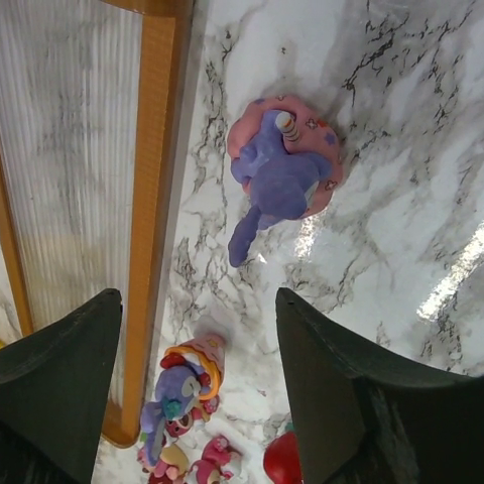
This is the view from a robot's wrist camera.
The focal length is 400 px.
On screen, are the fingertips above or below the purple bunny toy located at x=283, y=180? below
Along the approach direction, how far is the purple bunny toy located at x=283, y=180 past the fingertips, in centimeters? 2.8 cm
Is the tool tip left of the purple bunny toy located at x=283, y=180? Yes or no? yes
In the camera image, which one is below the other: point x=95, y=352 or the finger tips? point x=95, y=352
